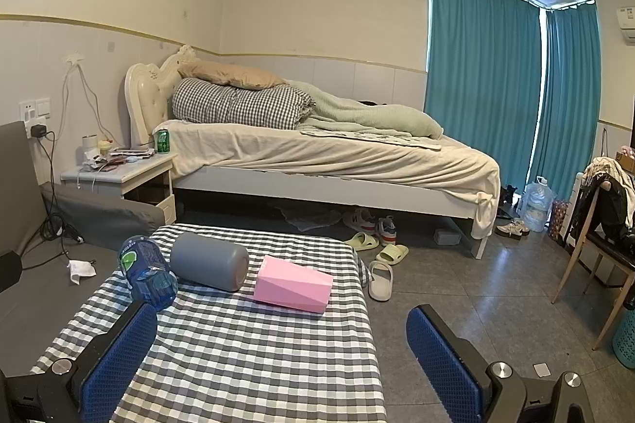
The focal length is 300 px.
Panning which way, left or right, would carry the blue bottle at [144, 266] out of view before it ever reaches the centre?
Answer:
Right.
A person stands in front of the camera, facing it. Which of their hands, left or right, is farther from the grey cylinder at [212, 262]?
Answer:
Left.
